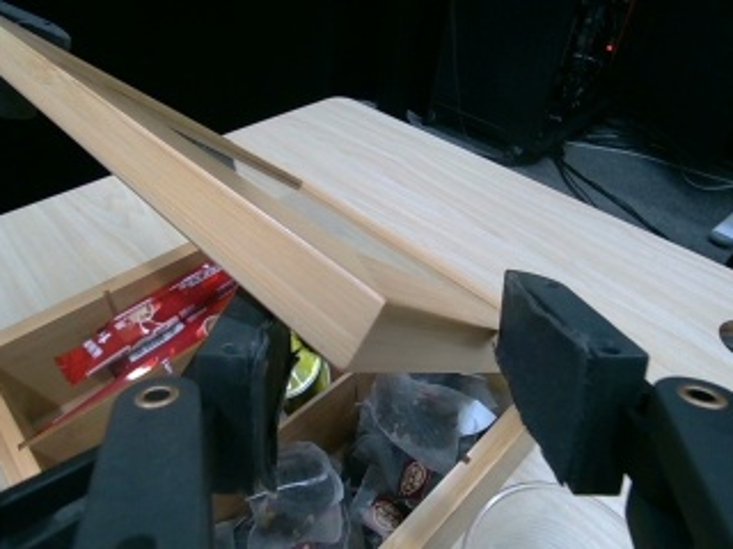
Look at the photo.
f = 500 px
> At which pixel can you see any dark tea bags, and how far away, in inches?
x=418, y=435, 9.4in
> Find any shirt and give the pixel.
Shirt not visible
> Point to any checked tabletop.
Not in frame
